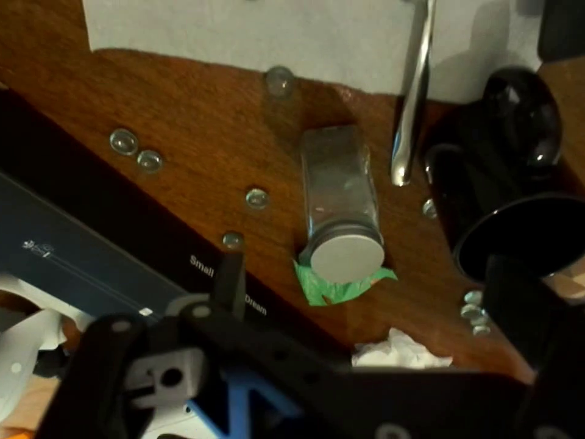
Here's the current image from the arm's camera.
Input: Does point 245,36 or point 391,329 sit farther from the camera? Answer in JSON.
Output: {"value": "point 391,329"}
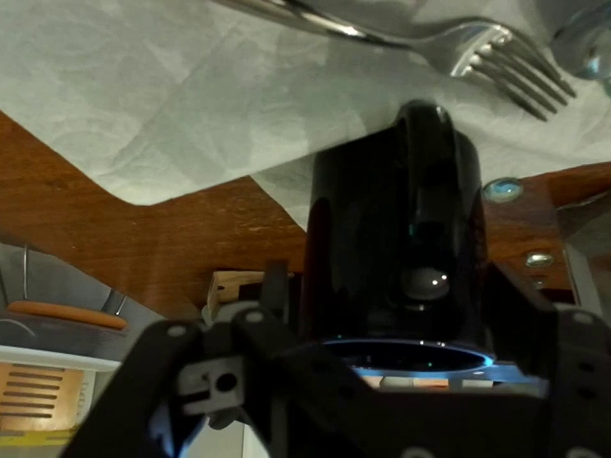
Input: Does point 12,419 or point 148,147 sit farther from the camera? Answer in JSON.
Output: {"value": "point 12,419"}
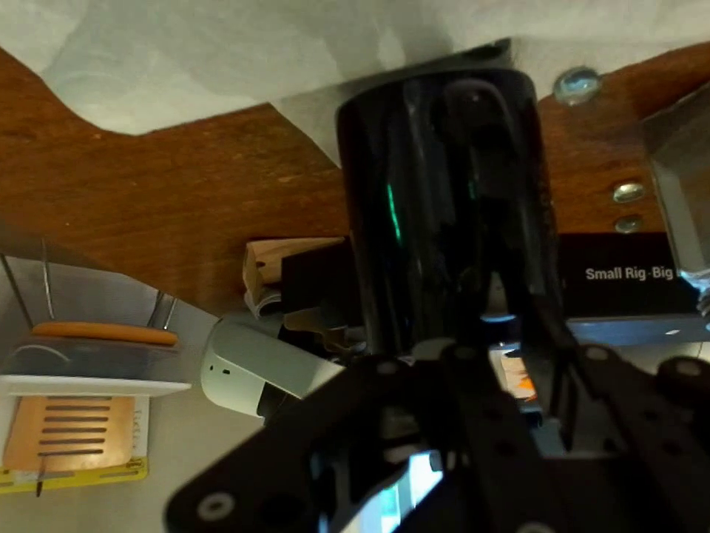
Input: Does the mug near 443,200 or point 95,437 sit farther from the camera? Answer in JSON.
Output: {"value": "point 95,437"}
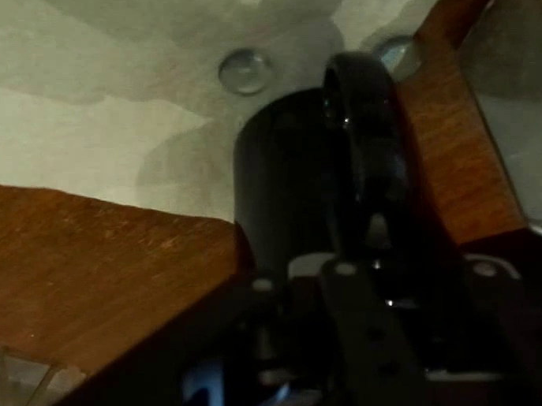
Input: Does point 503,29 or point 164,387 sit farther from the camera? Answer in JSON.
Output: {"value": "point 503,29"}
